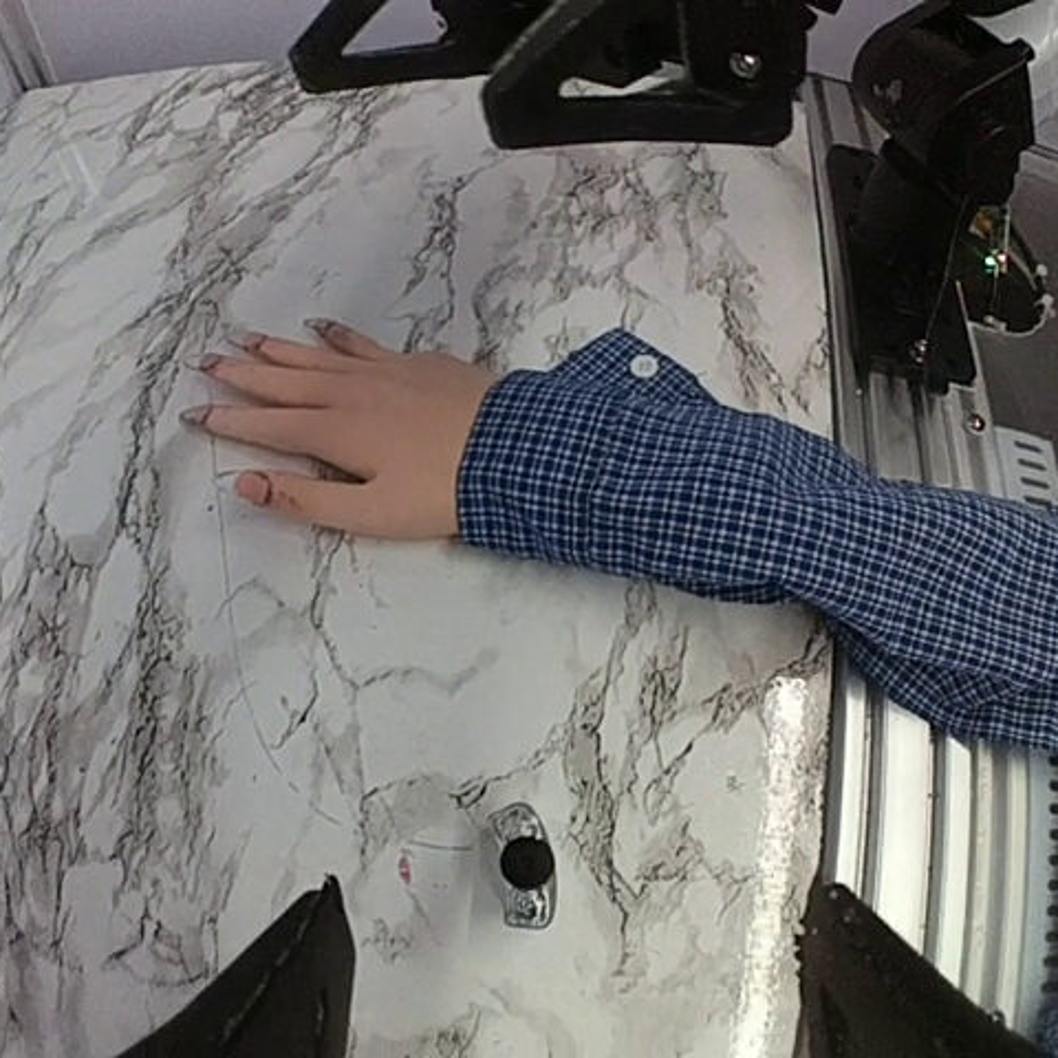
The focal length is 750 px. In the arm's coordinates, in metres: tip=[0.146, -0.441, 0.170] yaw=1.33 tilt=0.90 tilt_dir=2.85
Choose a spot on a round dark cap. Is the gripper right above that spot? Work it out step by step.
Round dark cap: pixel (525, 860)
Where the gripper would land: (551, 910)
Offset right in the picture ≈ -0.008 m
Offset up in the picture ≈ 0.016 m
Picture right, in the arm's axes = (cos(yaw), sin(yaw)) = (cos(1.33), sin(1.33)) = (0.238, 0.971)
Picture up, in the arm's axes = (-sin(yaw), cos(yaw)) = (-0.971, 0.238)
Move = offset right * picture right + offset up * picture up = -0.008 * (0.238, 0.971) + 0.016 * (-0.971, 0.238) = (-0.017, -0.004) m
New position = tip + move = (0.146, -0.441) + (-0.017, -0.004) = (0.129, -0.445) m
Distance to move = sqrt((-0.017)^2 + (-0.004)^2) = 0.017 m
Lined up (within 0.02 m)? 0.017 < 0.02, so yes
